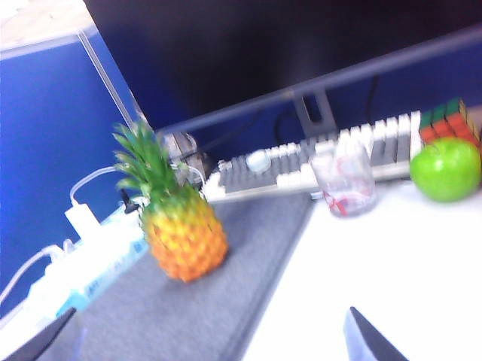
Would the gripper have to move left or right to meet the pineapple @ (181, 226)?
left
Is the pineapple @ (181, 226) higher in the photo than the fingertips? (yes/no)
yes
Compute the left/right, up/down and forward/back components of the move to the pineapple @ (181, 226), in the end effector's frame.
7.9 cm to the left, 20.0 cm down and 28.1 cm forward
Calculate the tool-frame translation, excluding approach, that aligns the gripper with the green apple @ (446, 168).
24.3 cm to the right and 12.3 cm down
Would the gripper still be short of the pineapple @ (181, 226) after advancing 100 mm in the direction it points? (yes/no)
yes
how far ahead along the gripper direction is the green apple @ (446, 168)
30.1 cm
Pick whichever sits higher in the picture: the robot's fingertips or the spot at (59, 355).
the robot's fingertips
